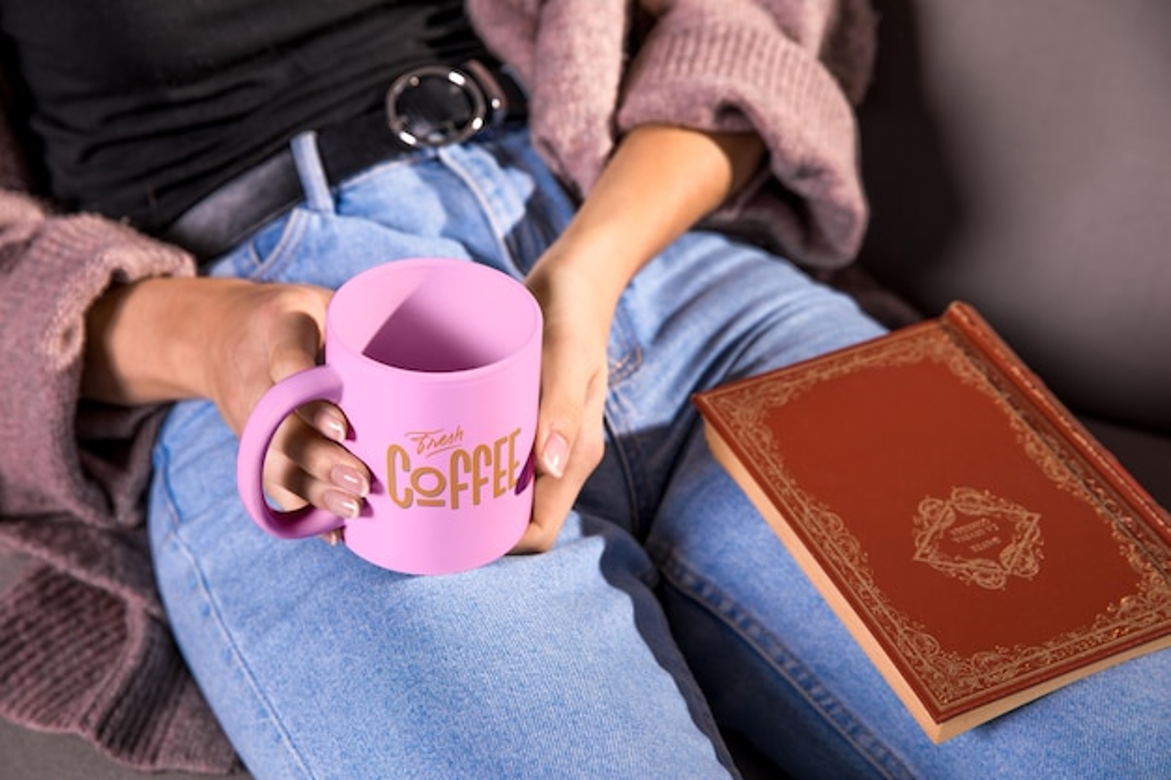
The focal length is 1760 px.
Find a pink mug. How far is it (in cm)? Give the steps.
Pixel: (419, 416)
Edges: (382, 565), (461, 262)
Size in pixels = sqrt((461 - 382)**2 + (565 - 262)**2) = 313 px
Actual size ~ 11.6 cm
Distance = focal length * actual size / size in pixels = 1760 * 11.6 / 313 = 65.2 cm
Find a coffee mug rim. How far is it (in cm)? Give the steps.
Pixel: (453, 373)
Edges: (326, 320), (543, 324)
Size in pixels = sqrt((543 - 326)**2 + (324 - 320)**2) = 217 px
Actual size ~ 8.0 cm
Distance = focal length * actual size / size in pixels = 1760 * 8.0 / 217 = 64.9 cm
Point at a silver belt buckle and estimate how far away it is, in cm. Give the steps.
Pixel: (442, 103)
Edges: (388, 115), (502, 92)
Size in pixels = sqrt((502 - 388)**2 + (115 - 92)**2) = 116 px
Actual size ~ 5.7 cm
Distance = focal length * actual size / size in pixels = 1760 * 5.7 / 116 = 86.5 cm
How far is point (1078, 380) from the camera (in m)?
0.956
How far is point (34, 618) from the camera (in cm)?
82.2
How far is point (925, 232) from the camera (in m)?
0.983
